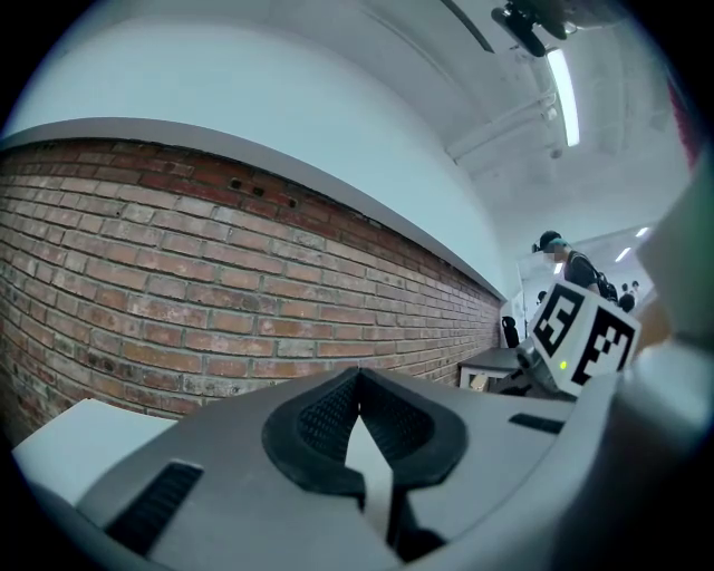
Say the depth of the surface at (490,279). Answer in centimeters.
145.0

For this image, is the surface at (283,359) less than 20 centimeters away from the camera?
No.

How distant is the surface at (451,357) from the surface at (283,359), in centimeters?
107.6

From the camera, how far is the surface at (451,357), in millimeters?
1026

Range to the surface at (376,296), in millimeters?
700

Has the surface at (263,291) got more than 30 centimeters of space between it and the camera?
Yes.

